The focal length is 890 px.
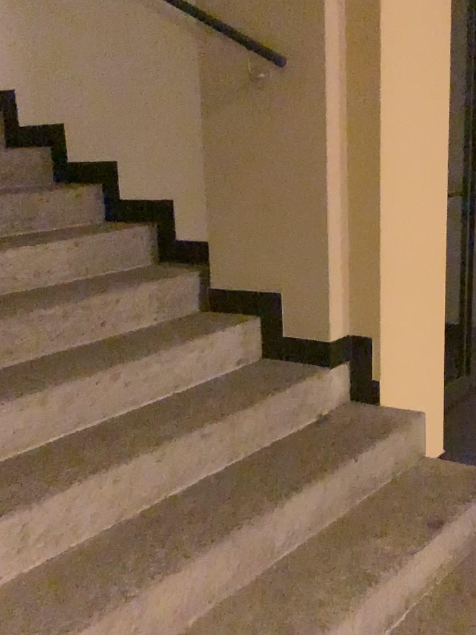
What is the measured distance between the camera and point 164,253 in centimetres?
359

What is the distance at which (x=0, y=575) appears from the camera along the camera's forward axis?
2.03m

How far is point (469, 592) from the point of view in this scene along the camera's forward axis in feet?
8.18

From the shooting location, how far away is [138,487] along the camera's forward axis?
7.81 ft

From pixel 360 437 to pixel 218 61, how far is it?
4.83ft

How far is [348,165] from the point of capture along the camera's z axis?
3074mm

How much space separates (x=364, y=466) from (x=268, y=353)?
2.15 ft

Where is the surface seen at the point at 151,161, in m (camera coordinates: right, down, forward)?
(-0.35, -0.63, 3.64)

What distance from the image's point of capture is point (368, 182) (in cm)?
306

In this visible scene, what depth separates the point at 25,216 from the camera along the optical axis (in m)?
3.45

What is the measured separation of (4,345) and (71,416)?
36 cm

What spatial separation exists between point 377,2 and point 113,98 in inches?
48.1

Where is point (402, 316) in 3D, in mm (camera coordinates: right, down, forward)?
(610, -4, 3306)

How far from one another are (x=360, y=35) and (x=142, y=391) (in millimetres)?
1389

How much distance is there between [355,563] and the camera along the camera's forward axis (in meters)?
2.39

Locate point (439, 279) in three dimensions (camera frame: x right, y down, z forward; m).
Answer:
(0.82, -0.16, 3.60)

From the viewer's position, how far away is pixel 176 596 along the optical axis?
2.08 meters
